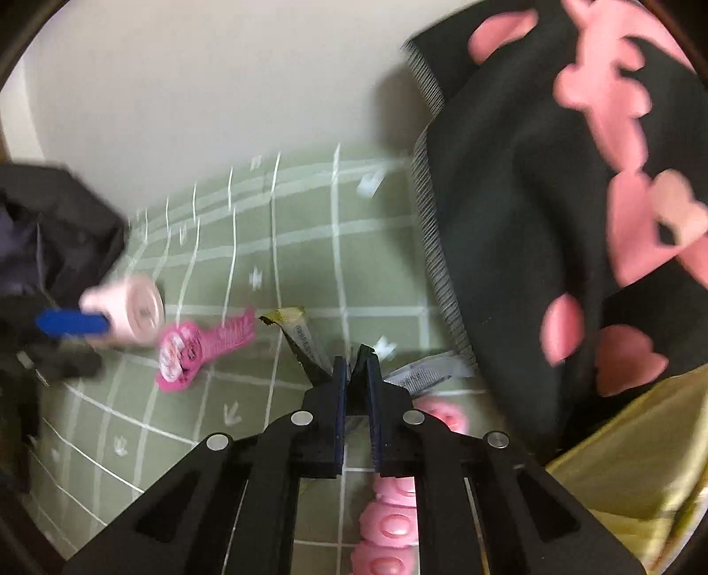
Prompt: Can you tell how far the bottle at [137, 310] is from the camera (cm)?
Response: About 15.2 cm

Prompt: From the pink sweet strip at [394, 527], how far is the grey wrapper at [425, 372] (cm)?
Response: About 8.4 cm

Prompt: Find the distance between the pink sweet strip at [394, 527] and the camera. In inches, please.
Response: About 3.9 in

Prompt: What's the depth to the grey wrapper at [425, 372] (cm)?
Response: About 13.0 cm

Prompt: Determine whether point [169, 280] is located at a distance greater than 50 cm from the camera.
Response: No

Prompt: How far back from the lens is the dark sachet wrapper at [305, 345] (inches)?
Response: About 5.4 in

